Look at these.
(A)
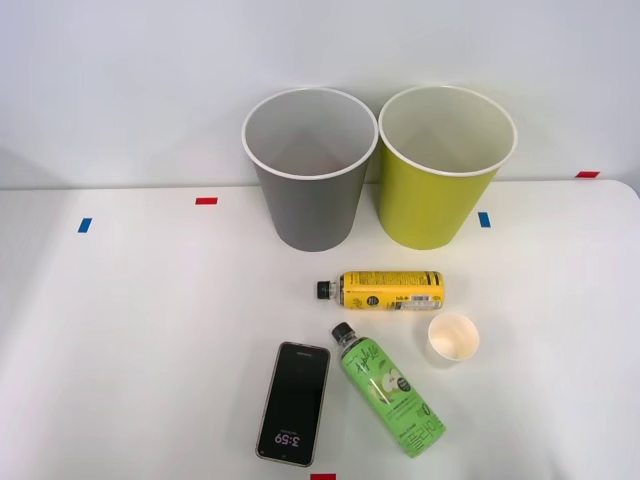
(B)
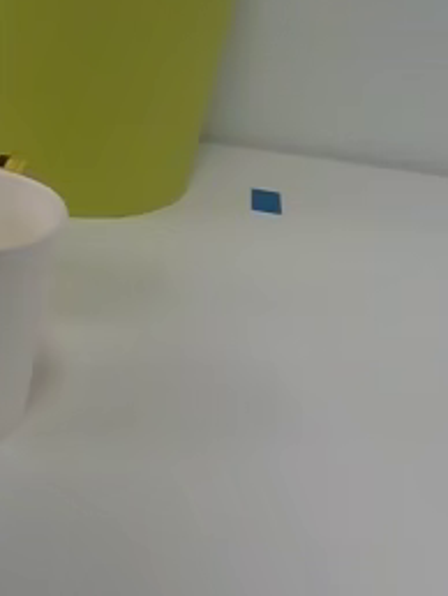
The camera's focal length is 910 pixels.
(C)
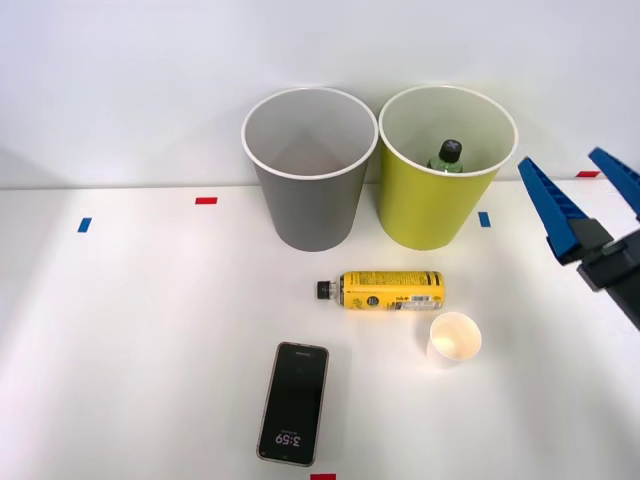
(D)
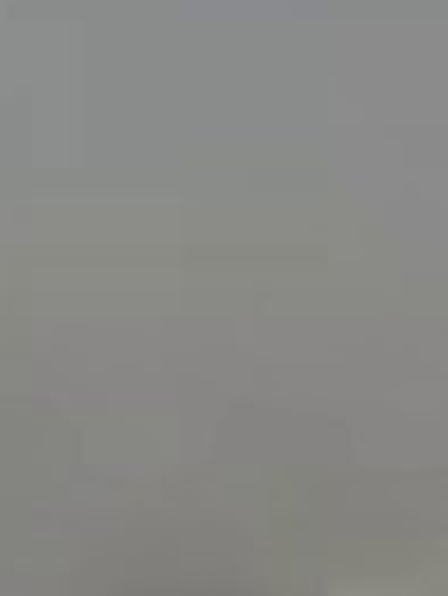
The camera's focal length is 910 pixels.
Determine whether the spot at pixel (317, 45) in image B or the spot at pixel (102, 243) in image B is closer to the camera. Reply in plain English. Comparing how far the spot at pixel (317, 45) in image B and the spot at pixel (102, 243) in image B are from the camera, the nearer is the spot at pixel (102, 243) in image B.
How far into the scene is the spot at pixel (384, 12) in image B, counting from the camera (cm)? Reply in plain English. The camera sees the spot at pixel (384, 12) in image B at a depth of 65.1cm.
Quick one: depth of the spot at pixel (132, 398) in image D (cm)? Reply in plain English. The spot at pixel (132, 398) in image D appears at a camera distance of 45.5cm.
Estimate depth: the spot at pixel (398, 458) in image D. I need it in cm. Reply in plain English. Looking through the camera, the spot at pixel (398, 458) in image D is about 41.8cm away.
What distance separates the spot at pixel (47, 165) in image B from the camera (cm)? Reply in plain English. The spot at pixel (47, 165) in image B lies at roughly 50.7cm from the camera.
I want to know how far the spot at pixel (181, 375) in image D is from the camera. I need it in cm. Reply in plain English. Seen from the camera, the spot at pixel (181, 375) in image D lies at a depth of 44.6cm.
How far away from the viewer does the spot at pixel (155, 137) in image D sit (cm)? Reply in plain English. The scene depth at the spot at pixel (155, 137) in image D is 44.6cm.
